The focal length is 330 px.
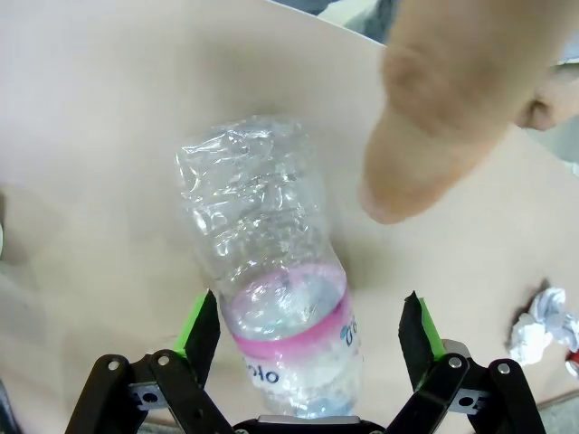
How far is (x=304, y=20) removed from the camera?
0.155m

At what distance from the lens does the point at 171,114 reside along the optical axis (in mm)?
150

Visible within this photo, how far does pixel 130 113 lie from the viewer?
0.474 feet

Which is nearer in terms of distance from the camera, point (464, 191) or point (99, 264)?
point (99, 264)

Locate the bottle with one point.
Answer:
(267, 262)

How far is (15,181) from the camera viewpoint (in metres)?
0.134

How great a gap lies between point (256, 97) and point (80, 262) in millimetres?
129

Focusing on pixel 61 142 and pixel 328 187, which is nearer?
pixel 61 142

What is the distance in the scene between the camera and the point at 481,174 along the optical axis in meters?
0.209

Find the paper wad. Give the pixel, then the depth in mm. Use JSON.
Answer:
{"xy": [543, 325], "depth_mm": 210}

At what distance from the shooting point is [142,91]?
143 mm

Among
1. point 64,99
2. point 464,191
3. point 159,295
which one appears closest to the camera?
point 64,99

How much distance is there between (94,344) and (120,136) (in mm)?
123

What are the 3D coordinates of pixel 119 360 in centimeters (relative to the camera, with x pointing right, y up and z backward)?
(-5.5, -4.5, -9.4)

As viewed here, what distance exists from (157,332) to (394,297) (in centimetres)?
15.4

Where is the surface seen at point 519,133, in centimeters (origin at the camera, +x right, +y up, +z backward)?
(19.3, 7.4, -21.3)

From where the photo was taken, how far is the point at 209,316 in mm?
134

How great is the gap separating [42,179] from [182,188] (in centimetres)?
7.9

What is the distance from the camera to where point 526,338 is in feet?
0.708
